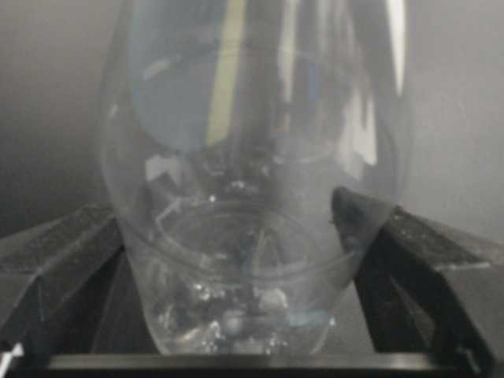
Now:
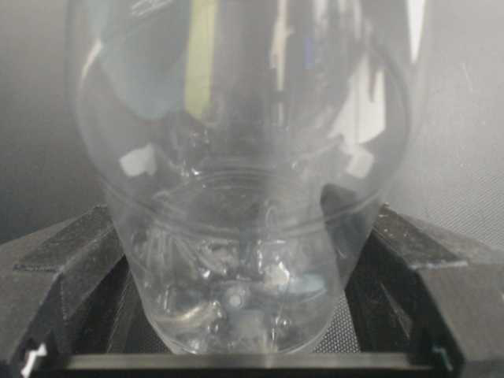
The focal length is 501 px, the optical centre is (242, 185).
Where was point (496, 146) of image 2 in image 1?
out of view
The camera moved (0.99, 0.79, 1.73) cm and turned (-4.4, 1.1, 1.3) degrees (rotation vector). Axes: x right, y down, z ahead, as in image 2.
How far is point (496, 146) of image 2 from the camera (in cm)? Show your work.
In image 1: out of view, so can't triangulate
Depth ≈ 19.8 cm
